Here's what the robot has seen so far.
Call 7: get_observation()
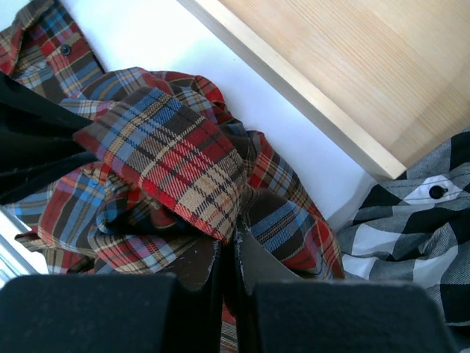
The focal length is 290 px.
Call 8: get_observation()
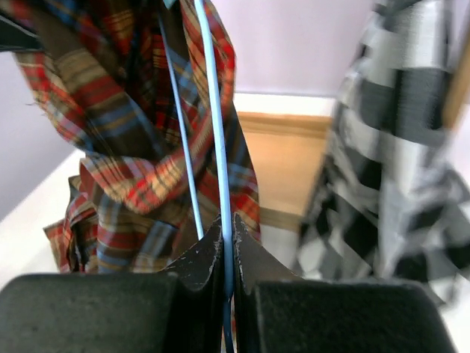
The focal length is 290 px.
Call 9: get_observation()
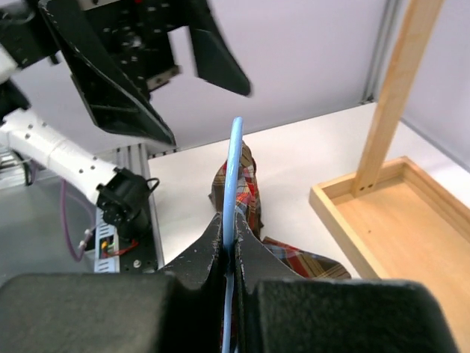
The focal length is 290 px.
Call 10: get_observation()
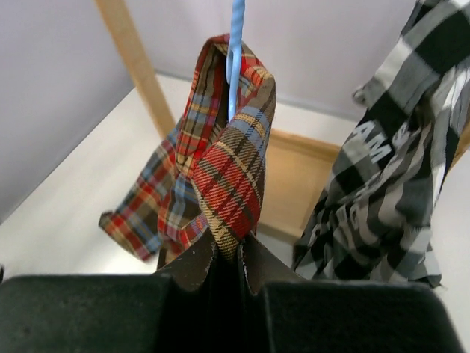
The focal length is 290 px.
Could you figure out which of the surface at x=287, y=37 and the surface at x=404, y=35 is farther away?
the surface at x=287, y=37
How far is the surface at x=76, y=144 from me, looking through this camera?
85.2 cm
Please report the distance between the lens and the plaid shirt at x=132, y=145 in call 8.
26.7 cm
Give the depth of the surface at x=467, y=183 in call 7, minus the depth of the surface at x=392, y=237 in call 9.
-32.0 cm
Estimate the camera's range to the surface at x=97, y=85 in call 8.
24.4 cm
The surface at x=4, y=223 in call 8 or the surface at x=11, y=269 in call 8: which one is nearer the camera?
the surface at x=11, y=269 in call 8
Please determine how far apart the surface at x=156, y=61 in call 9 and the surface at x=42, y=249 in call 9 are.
51.9 cm
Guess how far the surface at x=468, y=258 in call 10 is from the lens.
52.4 cm
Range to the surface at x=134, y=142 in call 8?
26.8 cm
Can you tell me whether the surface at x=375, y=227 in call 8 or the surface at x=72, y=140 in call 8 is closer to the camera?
the surface at x=72, y=140 in call 8
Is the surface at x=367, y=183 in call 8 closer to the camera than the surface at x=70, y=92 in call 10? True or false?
true
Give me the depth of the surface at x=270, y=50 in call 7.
29.5 cm
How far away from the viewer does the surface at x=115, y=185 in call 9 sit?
50.1 cm
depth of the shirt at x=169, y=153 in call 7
11.9 cm
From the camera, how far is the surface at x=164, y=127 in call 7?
12.7 cm
